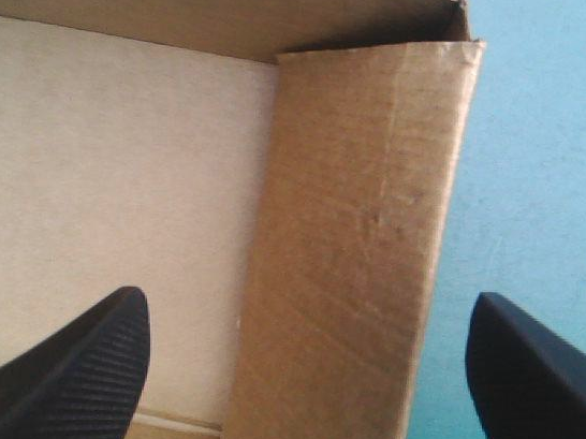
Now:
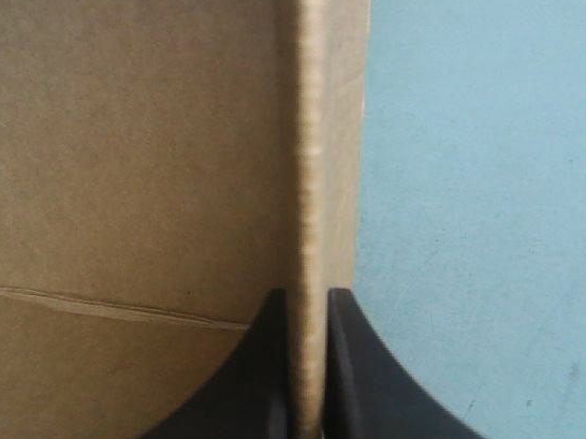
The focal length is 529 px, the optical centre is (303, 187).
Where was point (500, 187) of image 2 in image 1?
[510, 52]
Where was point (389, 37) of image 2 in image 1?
out of view
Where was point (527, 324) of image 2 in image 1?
[565, 258]
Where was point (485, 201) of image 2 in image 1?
[487, 81]
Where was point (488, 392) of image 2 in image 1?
hidden
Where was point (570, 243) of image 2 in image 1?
out of view
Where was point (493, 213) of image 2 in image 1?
[501, 98]
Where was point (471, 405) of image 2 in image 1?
hidden
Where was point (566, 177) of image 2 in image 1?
out of view
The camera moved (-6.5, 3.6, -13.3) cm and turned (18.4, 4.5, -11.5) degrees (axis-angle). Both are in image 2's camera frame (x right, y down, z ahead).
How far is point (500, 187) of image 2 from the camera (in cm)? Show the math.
In image 1: (510, 52)
Lens distortion: small
Corrected for the turn = (510, 52) rotated by (-18.4, -4.5, 11.5) degrees = (465, 263)
Parallax in y = 263 - 187 = 76 px
Pixels from centre = 263 - 187 = 76 px
Depth = (focal length × move down - pixels from centre × move ahead) / parallax = (529 × 3.6 - 76 × (-13.3)) / 76 = (1904.4 - (-1010.8)) / 76 = 2915.2 / 76 = 38.4 cm
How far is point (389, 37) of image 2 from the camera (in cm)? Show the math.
In image 1: out of view, so can't triangulate
Depth by eye ≈ 40.7 cm
